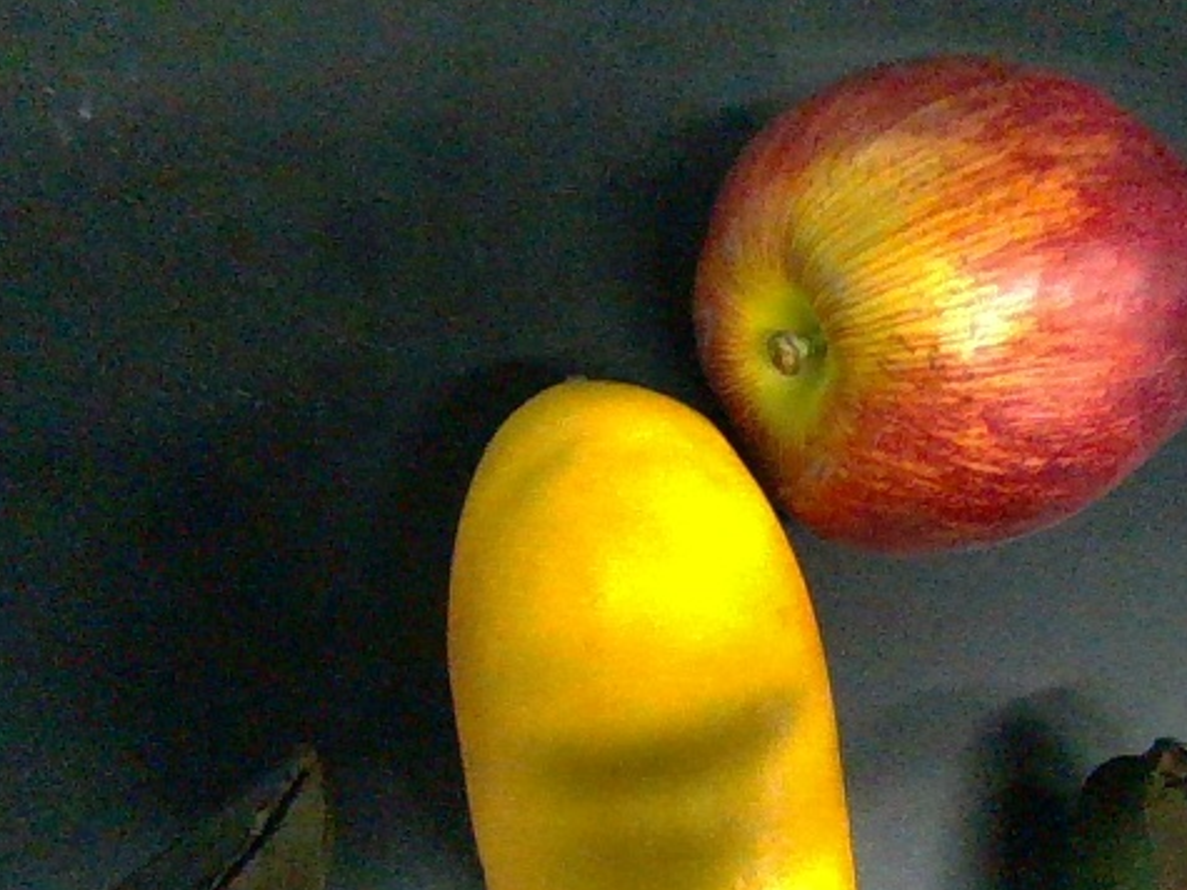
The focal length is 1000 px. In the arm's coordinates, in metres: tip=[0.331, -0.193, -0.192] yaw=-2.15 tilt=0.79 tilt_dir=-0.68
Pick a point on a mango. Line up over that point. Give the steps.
Mango: pixel (650, 766)
Spot straight below the gripper: (684, 778)
Error right in the picture ≈ -0.005 m
Error up in the picture ≈ 0.002 m
Picture right, in the arm's axes = (cos(yaw), sin(yaw)) = (cos(-2.15), sin(-2.15)) = (-0.547, -0.837)
Picture up, in the arm's axes = (-sin(yaw), cos(yaw)) = (0.837, -0.547)
Move = error right × picture right + error up × picture up = -0.005 × (-0.547, -0.837) + 0.002 × (0.837, -0.547) = (0.004, 0.003) m
Goal = tip + move = (0.331, -0.193) + (0.004, 0.003) = (0.335, -0.190) m
Length of the move = √(0.004² + 0.003²) = 0.005 m
Lined up already (within 0.02 m)? 0.005 < 0.02, so yes
